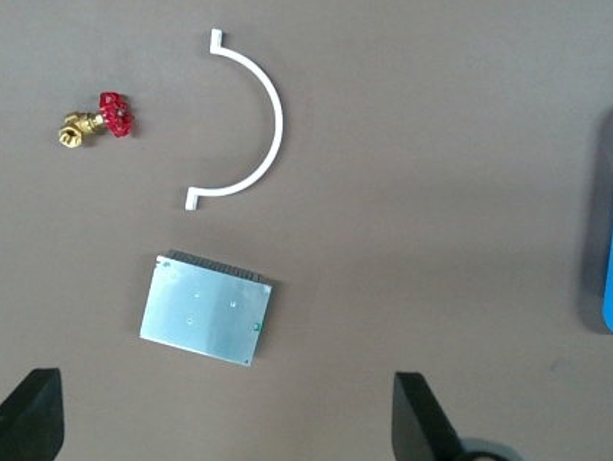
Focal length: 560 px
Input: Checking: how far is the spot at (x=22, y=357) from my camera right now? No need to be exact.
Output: 26 inches
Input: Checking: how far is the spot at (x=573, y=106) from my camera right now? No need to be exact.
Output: 25 inches
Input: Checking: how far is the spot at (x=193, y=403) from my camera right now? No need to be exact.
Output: 27 inches
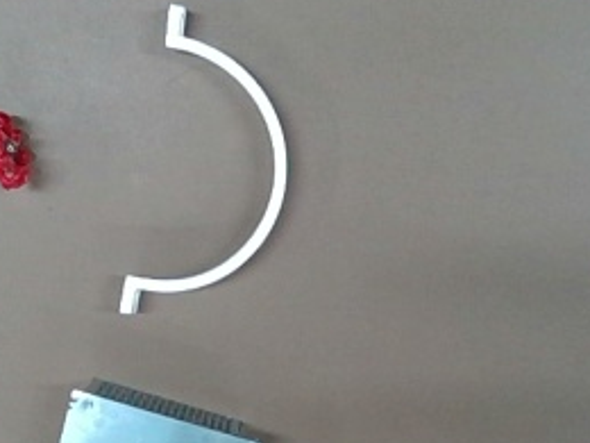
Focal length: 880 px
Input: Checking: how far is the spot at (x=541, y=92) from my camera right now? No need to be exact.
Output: 23 inches
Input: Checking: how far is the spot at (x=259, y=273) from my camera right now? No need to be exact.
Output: 23 inches
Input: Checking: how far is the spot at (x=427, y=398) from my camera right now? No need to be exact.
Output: 24 inches
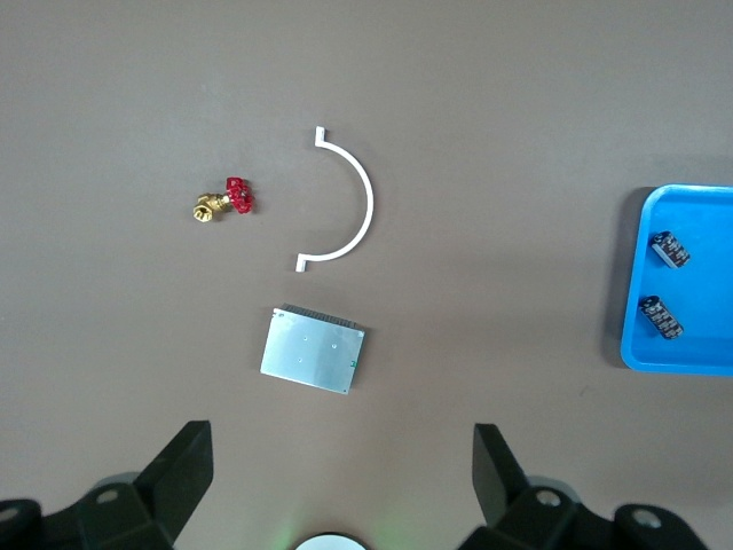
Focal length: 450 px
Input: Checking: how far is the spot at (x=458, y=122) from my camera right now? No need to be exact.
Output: 24 inches
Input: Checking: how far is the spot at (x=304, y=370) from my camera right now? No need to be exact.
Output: 25 inches
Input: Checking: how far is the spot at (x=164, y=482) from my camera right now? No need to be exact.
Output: 5 inches
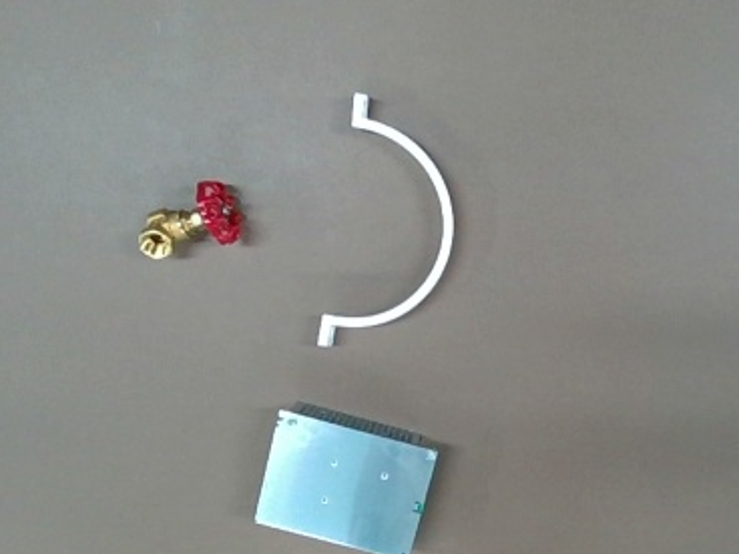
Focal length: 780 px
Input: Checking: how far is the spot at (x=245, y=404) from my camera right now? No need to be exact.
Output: 26 inches
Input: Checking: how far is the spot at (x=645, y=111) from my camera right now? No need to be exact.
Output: 24 inches
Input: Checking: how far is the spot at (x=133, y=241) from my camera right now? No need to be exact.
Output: 26 inches
